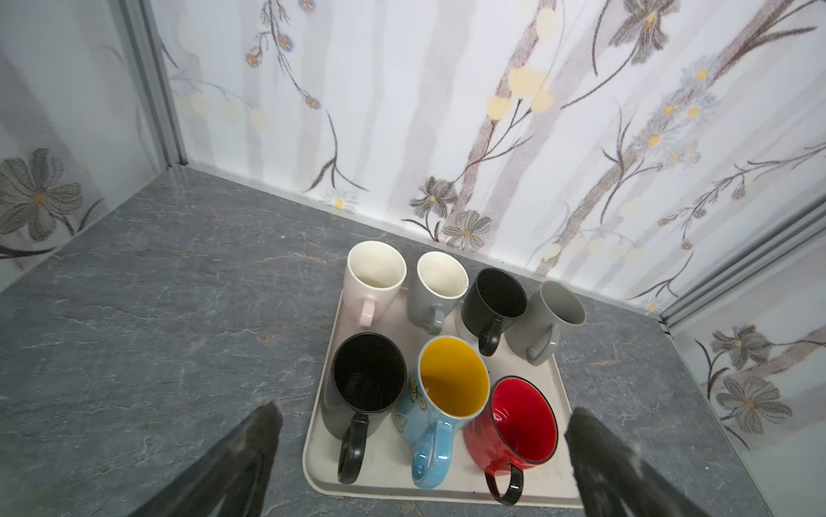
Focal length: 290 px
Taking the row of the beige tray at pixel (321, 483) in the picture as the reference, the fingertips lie above it.
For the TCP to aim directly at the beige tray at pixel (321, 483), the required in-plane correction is 10.2 cm left and 24.3 cm down.
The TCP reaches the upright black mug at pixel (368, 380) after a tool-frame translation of 6.6 cm left, 21.3 cm down and 20.0 cm forward.
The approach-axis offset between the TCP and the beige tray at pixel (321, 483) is 10.3 cm.
